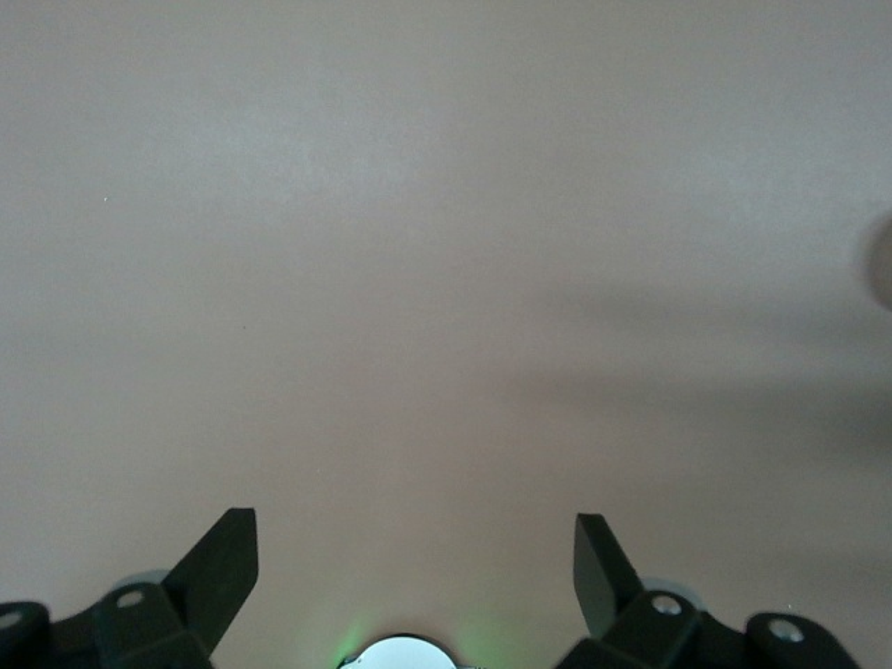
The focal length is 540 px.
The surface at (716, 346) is 0.000 meters above the table.
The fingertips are 0.463 meters off the table.
